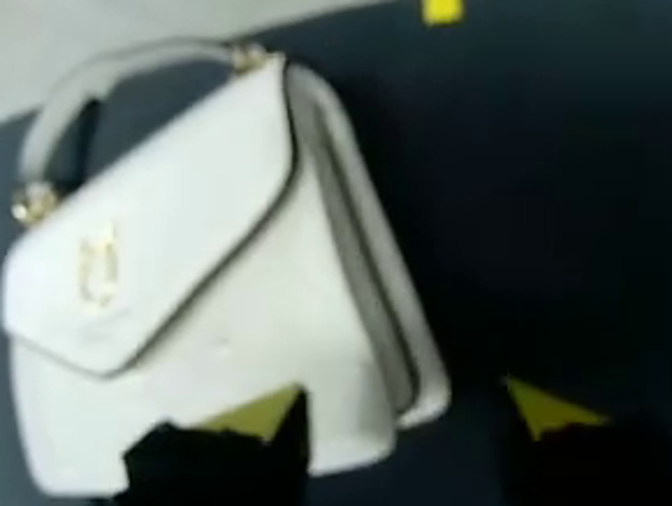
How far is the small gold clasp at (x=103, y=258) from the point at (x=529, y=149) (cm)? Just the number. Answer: 16.5
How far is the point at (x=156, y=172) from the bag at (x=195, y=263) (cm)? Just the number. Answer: 4.0
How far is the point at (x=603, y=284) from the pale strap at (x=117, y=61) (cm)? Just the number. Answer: 28.0
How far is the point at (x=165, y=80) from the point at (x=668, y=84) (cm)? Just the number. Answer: 24.0
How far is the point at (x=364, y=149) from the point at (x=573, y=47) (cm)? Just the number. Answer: 9.2
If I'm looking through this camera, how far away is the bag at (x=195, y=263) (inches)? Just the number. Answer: 5.9
